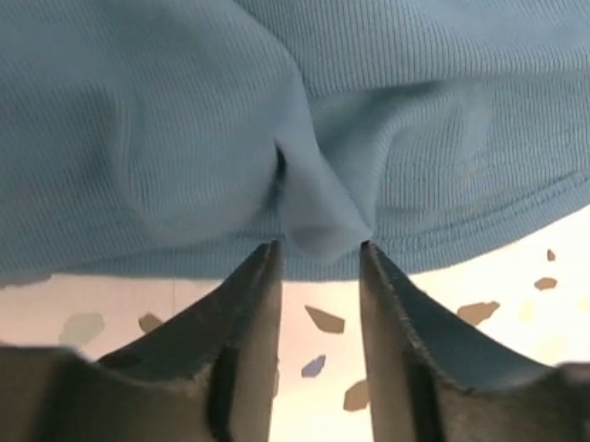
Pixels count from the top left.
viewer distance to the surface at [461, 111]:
0.188m
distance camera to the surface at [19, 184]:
0.157m
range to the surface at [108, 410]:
0.042m
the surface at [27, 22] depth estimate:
0.148m
